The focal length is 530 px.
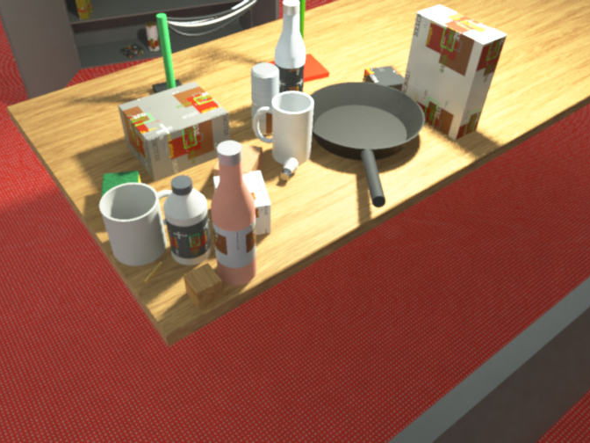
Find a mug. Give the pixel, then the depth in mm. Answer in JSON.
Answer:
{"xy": [289, 127], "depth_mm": 948}

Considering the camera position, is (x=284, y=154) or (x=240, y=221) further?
(x=284, y=154)

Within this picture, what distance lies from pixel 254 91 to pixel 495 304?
0.99m

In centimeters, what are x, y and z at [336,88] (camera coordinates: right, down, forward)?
(8.8, -28.2, 114.1)

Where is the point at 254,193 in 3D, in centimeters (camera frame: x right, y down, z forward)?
(-6.6, -4.4, 85.1)

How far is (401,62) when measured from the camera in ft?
4.29

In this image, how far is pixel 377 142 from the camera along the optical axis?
1061mm

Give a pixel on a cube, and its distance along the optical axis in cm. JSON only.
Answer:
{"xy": [204, 286], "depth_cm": 74.2}

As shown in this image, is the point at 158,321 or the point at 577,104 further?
the point at 577,104

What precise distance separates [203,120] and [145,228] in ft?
0.86

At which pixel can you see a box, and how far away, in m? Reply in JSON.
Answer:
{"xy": [451, 68], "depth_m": 1.017}

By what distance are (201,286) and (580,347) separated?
49.0 cm

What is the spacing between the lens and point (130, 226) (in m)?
0.76

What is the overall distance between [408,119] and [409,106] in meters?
0.03

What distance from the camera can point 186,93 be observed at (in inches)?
39.76

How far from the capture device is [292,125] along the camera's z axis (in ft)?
3.10

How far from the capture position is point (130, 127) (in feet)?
3.15

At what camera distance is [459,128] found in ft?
3.49

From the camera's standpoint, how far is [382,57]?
52.13 inches
